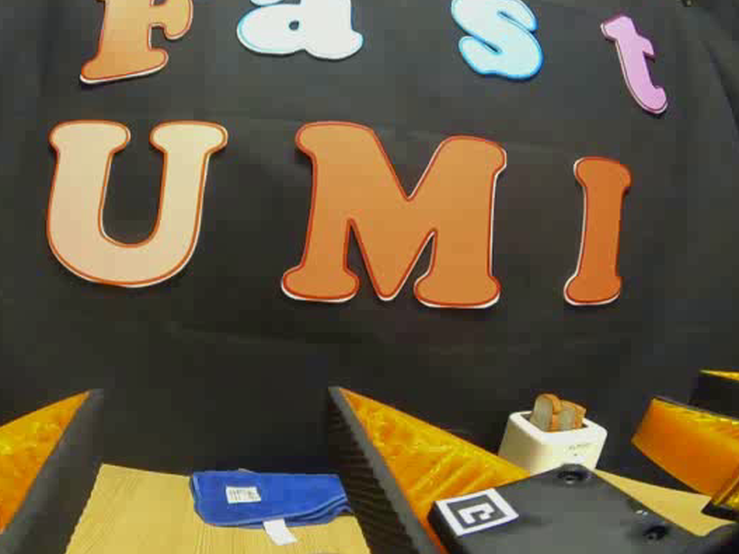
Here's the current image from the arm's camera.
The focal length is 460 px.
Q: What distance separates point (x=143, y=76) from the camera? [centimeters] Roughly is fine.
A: 62
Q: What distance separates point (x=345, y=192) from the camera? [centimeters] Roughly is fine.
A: 65
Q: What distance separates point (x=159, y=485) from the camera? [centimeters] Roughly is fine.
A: 59
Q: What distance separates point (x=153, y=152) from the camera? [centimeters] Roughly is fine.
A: 60
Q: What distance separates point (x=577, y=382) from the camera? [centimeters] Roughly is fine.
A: 75
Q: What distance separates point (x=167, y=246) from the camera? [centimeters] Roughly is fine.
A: 60
